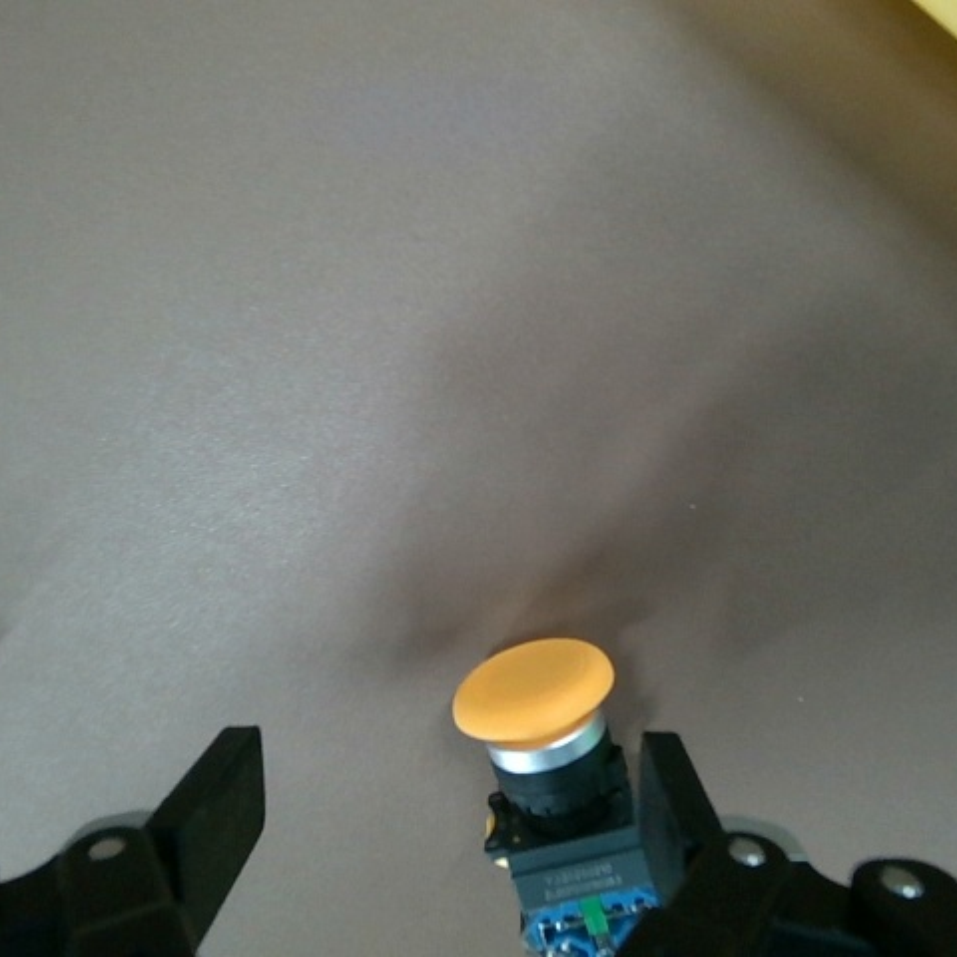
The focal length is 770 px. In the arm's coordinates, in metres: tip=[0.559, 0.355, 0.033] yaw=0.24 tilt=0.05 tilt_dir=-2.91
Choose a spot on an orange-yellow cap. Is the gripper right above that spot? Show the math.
Orange-yellow cap: pixel (541, 688)
Spot straight below the gripper: (463, 742)
Offset right in the picture ≈ 0.017 m
Offset up in the picture ≈ 0.010 m
Picture right, in the arm's axes = (cos(yaw), sin(yaw)) = (cos(0.24), sin(0.24)) = (0.971, 0.238)
Picture up, in the arm's axes = (-sin(yaw), cos(yaw)) = (-0.238, 0.971)
Move = offset right · picture right + offset up · picture up = 0.017 · (0.971, 0.238) + 0.010 · (-0.238, 0.971) = (0.014, 0.014) m
New position = tip + move = (0.559, 0.355) + (0.014, 0.014) = (0.573, 0.369) m
Length of the move = √(0.014² + 0.014²) = 0.01980 m
Lined up (within 0.02 m)? 0.01980 < 0.02, so yes
